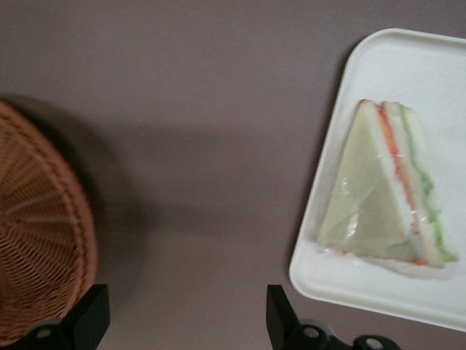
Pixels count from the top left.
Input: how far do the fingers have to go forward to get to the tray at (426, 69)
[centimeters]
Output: approximately 13.4 centimeters
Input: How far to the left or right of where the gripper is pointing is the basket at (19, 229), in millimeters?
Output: left by 205 millimeters
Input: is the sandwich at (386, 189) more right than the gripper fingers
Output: yes
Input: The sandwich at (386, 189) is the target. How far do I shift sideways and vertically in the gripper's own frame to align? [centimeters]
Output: right by 15.6 centimeters, up by 4.0 centimeters
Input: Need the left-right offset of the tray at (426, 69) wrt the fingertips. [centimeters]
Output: right by 20.3 centimeters
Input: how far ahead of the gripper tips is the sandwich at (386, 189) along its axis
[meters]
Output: approximately 0.098 meters
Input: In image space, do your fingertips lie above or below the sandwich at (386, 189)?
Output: below
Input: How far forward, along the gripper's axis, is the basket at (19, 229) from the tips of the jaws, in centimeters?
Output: approximately 18.5 centimeters
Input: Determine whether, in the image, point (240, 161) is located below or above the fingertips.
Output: above
